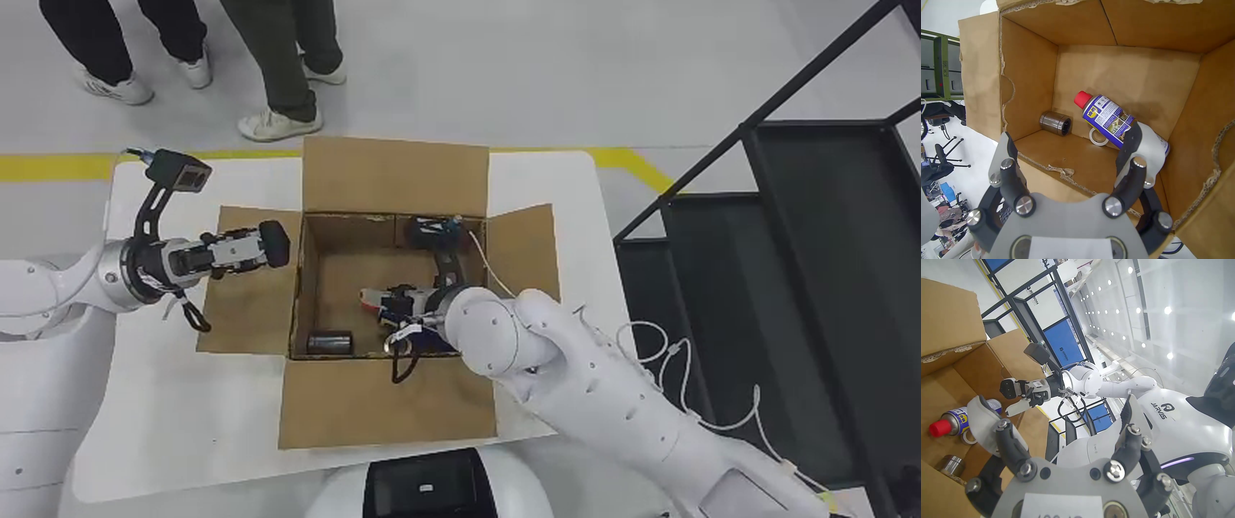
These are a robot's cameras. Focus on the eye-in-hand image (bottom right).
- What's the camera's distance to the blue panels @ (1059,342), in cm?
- 277.3 cm
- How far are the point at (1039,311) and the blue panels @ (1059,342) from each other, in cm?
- 74.4 cm
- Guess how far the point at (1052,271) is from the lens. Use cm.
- 65.5 cm
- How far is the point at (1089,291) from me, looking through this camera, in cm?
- 645.6 cm
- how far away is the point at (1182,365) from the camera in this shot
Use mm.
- 4255 mm
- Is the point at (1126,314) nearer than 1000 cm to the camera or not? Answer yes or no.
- yes
